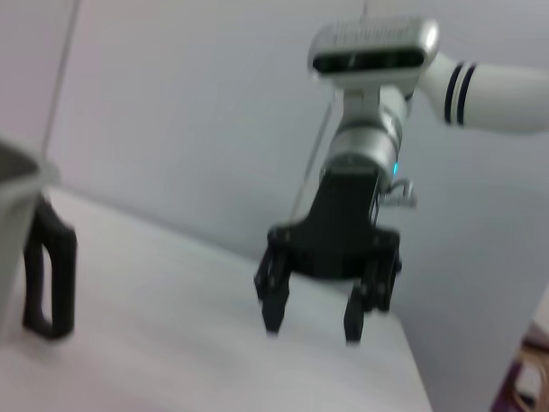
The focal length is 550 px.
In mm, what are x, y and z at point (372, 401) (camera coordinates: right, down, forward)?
(97, 194, 549)

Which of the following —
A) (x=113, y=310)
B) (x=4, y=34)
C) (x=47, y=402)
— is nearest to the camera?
(x=47, y=402)

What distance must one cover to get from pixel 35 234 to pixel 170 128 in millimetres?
417

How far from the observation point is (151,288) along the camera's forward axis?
2.028 ft

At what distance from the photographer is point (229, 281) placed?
71.4 centimetres

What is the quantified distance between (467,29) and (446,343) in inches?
17.88

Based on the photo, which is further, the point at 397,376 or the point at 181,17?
the point at 181,17

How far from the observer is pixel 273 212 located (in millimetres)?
836

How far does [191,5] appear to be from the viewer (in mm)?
758

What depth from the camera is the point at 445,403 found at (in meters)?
0.857

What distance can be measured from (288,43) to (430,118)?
222 millimetres

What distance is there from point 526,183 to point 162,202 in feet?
1.726

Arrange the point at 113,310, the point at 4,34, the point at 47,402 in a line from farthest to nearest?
the point at 4,34 → the point at 113,310 → the point at 47,402

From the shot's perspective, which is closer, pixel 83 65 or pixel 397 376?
pixel 397 376

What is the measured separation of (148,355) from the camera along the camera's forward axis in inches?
19.32

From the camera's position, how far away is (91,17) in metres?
0.772

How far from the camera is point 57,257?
0.425 metres

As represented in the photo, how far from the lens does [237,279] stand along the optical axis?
73.0cm

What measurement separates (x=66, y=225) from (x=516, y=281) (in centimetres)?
64.4

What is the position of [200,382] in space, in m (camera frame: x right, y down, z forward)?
(-0.064, 0.154, 0.479)

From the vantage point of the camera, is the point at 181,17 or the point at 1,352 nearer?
the point at 1,352

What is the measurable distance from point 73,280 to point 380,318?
466 mm

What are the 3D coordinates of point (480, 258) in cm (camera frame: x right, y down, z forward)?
(29.7, 7.6, 80.3)
